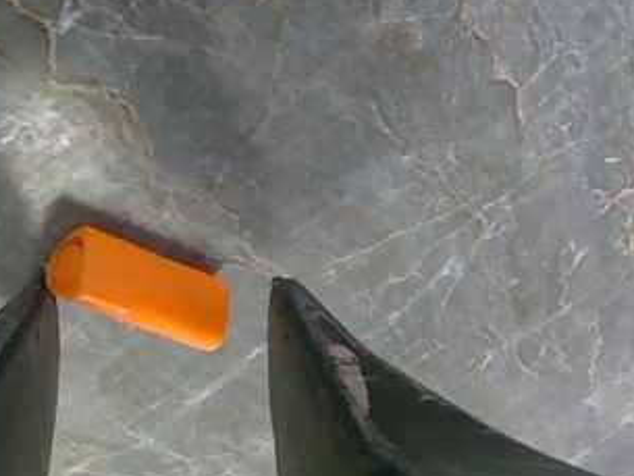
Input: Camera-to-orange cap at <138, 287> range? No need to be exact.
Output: About 144 mm
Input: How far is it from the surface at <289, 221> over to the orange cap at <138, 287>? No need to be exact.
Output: About 29 mm
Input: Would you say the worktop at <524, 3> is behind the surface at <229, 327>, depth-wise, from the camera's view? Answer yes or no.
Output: No
